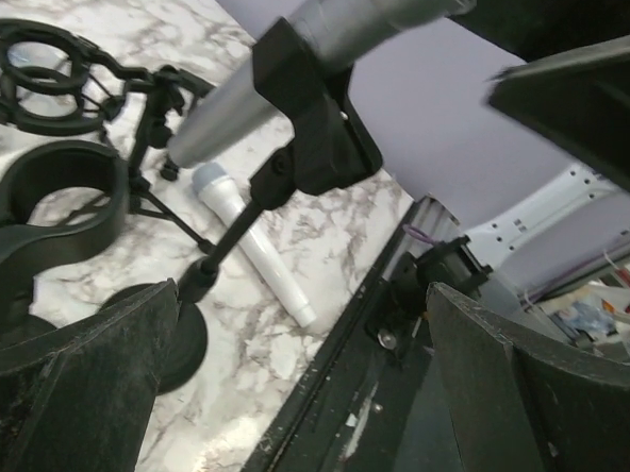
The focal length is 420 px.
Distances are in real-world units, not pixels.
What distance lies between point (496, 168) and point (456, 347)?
73.7 cm

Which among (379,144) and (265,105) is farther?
(379,144)

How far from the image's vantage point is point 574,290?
798 millimetres

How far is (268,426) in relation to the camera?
422mm

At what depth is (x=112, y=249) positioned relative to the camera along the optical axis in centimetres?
42.9

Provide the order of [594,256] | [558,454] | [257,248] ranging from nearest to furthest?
[558,454] < [257,248] < [594,256]

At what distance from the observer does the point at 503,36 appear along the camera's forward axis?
22.1 centimetres

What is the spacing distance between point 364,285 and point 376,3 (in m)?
0.478

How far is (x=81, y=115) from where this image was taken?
10.92 inches

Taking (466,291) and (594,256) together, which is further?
(594,256)

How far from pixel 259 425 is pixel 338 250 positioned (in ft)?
0.930

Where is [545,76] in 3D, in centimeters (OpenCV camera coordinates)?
(7.7, -5.3, 13.7)

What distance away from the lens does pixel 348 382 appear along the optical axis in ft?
1.660

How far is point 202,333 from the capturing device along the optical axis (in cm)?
42.7

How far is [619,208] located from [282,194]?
0.709 metres

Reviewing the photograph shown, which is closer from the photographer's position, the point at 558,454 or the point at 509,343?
the point at 558,454

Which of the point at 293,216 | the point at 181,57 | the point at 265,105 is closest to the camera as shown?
the point at 265,105

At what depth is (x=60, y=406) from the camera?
0.275 ft

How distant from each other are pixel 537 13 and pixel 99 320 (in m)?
0.240

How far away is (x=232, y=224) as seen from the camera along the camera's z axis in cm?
26.9

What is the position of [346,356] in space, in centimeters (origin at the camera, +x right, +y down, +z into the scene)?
(4.0, 15.3, 52.5)

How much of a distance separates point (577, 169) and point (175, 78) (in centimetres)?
44.4

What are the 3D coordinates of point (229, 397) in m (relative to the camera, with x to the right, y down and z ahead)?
(-0.086, 0.162, 0.416)
